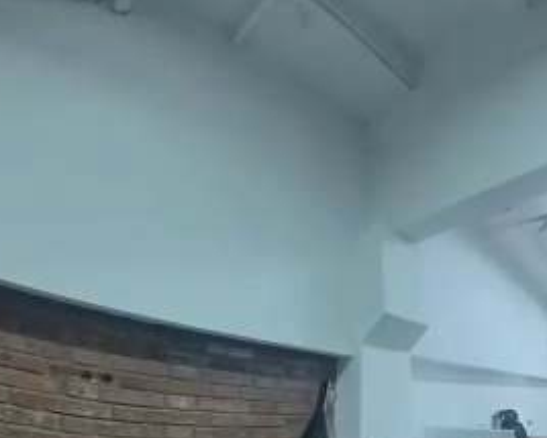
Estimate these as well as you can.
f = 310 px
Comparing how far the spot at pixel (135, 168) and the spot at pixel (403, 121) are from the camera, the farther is the spot at pixel (403, 121).
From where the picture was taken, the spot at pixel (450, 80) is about 1.73 m away.
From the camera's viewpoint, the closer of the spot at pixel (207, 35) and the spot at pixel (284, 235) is the spot at pixel (284, 235).
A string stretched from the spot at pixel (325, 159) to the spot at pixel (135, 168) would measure 1.08 m.
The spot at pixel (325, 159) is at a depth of 1.91 m.
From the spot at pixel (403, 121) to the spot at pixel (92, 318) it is 2.01 m.
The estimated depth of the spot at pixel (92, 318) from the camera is 1.07 m.
